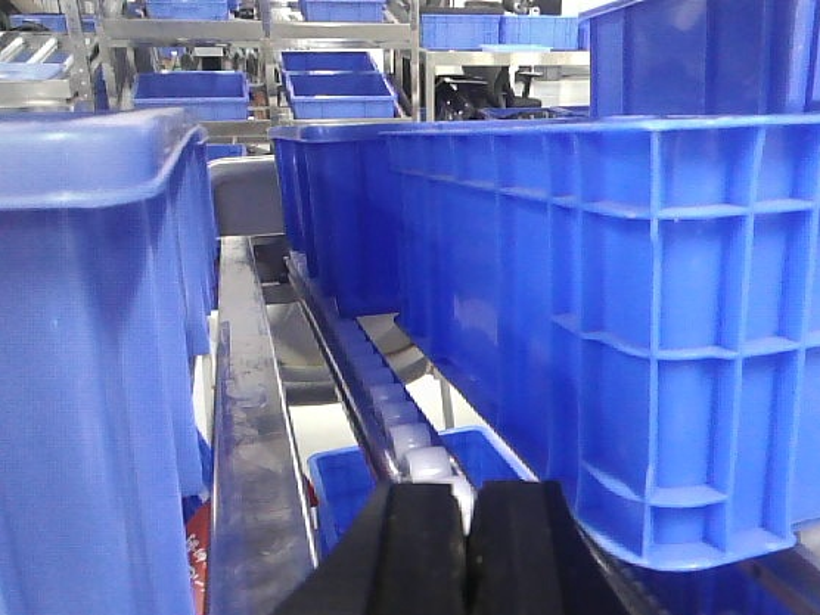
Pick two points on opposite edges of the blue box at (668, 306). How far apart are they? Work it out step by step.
Real size ~ 15.8 cm
Endpoints: (664, 120), (675, 569)
Size in pixels = sqrt((675 - 664)**2 + (569 - 120)**2) = 449 px
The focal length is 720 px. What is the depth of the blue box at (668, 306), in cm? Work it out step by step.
Distance = focal length * real size / size in pixels = 720 * 15.8 / 449 = 25.3 cm
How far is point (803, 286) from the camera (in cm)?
25.6
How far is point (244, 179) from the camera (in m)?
1.032
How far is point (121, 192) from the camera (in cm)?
16.3
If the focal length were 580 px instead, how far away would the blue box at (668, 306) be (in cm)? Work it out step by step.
Distance = focal length * real size / size in pixels = 580 * 15.8 / 449 = 20.4 cm
